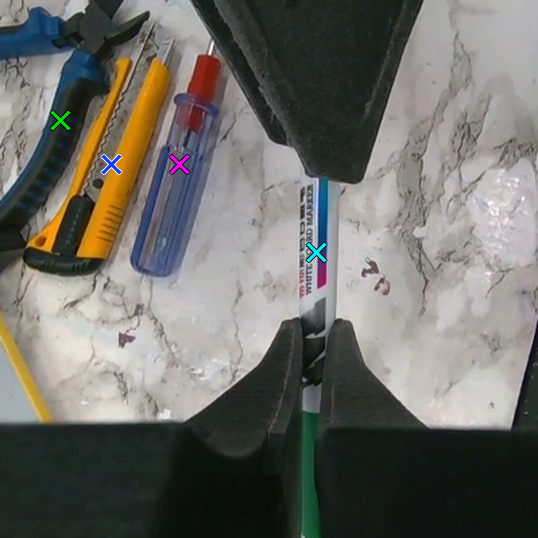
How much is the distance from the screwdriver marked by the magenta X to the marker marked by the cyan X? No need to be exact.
About 6 inches.
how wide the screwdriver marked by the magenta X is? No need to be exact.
About 1 inch.
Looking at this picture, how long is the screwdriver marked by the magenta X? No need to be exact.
About 5 inches.
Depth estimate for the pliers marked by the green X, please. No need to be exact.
About 11 inches.
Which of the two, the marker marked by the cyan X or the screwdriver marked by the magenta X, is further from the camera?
The screwdriver.
